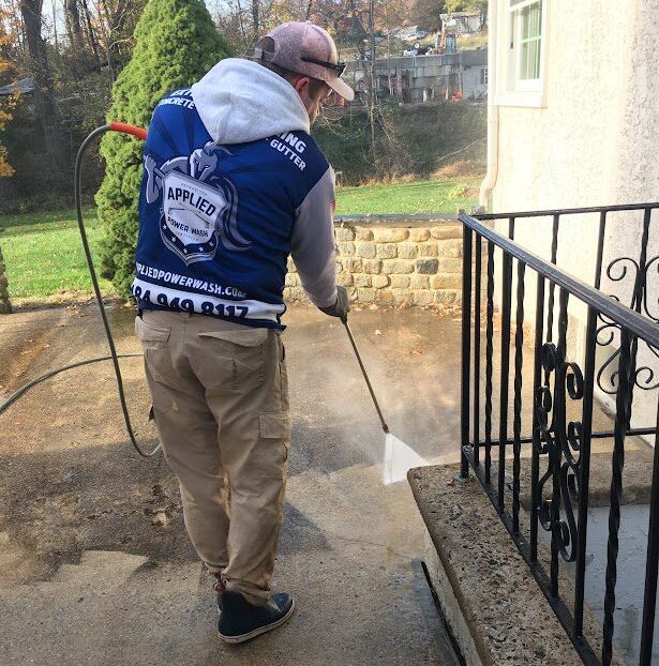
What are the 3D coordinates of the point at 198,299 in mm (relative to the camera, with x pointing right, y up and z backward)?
(-386, 100, -2162)

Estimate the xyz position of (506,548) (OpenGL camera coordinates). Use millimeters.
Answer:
(533, -651, -2209)

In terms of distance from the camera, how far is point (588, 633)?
1.85 metres

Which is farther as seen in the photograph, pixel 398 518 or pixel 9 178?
pixel 9 178

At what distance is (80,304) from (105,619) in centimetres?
551

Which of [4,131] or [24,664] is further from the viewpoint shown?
[4,131]

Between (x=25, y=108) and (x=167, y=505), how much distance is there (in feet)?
59.0

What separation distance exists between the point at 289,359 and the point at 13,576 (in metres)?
3.07

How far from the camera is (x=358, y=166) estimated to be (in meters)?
17.6

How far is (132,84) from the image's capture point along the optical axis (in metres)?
6.89

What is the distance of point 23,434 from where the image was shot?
14.5ft

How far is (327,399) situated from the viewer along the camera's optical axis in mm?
4895

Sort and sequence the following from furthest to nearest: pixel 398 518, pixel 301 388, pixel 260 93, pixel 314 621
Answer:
pixel 301 388 > pixel 398 518 > pixel 314 621 > pixel 260 93

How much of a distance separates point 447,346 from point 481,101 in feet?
42.9

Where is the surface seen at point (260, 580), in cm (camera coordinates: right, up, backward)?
(-23, -83, -244)

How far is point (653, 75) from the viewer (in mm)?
3656

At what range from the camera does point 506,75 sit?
21.2 feet

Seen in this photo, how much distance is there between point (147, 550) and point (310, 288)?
1.43 meters

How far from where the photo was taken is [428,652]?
7.74 ft

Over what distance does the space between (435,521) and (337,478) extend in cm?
143

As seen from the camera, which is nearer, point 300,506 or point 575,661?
point 575,661

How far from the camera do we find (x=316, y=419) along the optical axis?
15.0 feet

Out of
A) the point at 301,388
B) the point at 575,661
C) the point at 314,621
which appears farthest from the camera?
the point at 301,388
